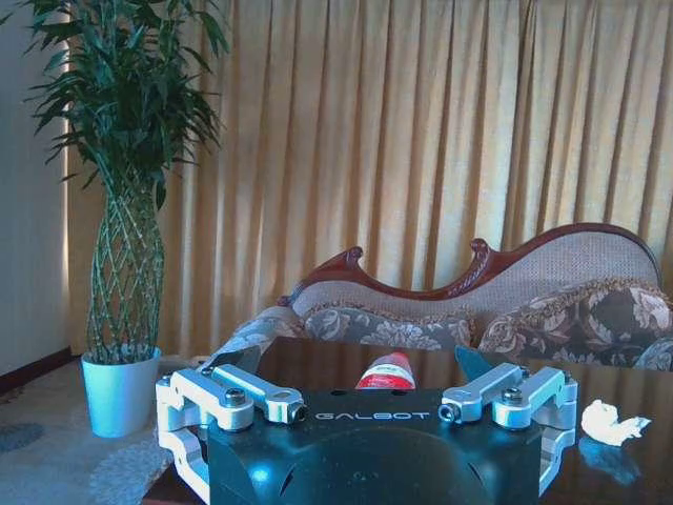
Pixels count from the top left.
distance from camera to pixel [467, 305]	6.1 feet
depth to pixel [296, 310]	6.2 feet
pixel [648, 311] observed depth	5.1 feet
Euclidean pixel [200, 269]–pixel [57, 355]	3.4 feet
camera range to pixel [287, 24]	7.8 feet
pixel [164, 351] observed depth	8.5 feet
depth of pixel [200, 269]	8.4 feet
